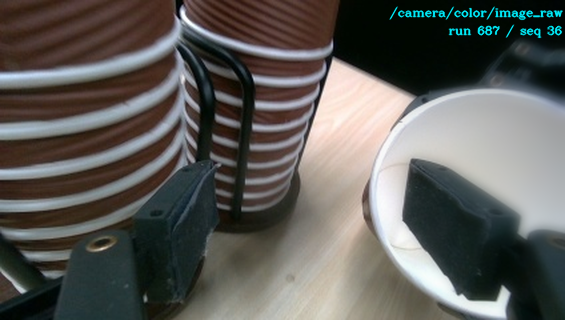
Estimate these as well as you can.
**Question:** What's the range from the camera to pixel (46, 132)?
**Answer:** It's about 7 cm away.

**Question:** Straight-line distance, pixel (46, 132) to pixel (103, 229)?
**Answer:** 4 cm or so.

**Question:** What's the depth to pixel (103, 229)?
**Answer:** Roughly 10 cm from the viewpoint.

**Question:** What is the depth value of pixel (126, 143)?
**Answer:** Pixel (126, 143) sits about 9 cm away.

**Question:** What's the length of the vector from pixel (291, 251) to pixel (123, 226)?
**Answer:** Just about 13 cm.

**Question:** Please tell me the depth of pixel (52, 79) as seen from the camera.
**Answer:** Approximately 7 cm.

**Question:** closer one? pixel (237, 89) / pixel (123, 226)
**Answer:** Pixel (123, 226) is nearer.

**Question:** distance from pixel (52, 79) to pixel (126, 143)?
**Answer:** approx 3 cm

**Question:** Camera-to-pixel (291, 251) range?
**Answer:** Close to 21 cm.

